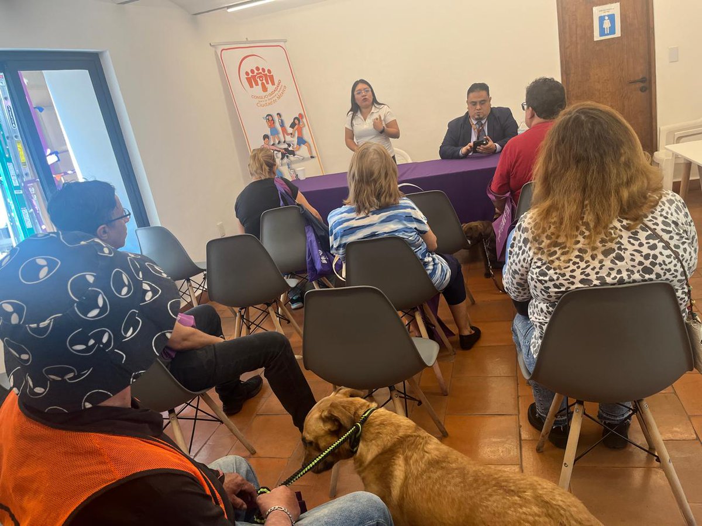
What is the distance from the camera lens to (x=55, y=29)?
3484 mm

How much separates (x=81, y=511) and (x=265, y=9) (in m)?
6.00

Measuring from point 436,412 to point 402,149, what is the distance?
4274mm

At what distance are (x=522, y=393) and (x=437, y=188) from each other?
175cm

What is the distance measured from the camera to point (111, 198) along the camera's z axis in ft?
6.17

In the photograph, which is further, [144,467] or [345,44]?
[345,44]

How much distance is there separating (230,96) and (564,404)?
4763 millimetres

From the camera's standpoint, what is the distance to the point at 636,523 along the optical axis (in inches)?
61.6

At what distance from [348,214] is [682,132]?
14.0 ft

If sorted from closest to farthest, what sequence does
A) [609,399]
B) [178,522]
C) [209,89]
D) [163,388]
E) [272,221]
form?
[178,522]
[609,399]
[163,388]
[272,221]
[209,89]

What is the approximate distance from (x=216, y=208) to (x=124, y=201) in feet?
3.35

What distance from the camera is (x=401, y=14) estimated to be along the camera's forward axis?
5.52 metres

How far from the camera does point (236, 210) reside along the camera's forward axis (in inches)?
141

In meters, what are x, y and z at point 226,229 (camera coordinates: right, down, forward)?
(-1.28, -0.34, 5.26)

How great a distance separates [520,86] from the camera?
17.8 ft

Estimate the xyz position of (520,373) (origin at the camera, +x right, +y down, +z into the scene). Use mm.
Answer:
(828, 540, 2480)

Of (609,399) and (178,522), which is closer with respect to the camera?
(178,522)

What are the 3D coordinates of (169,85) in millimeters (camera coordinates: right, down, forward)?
(-1641, -1610, 4602)

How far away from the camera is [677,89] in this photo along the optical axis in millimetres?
5043

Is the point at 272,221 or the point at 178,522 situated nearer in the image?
the point at 178,522

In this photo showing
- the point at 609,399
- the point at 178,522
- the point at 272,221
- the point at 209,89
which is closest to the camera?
the point at 178,522

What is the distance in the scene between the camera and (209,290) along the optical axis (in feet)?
9.64

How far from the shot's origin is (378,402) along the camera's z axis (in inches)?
96.6
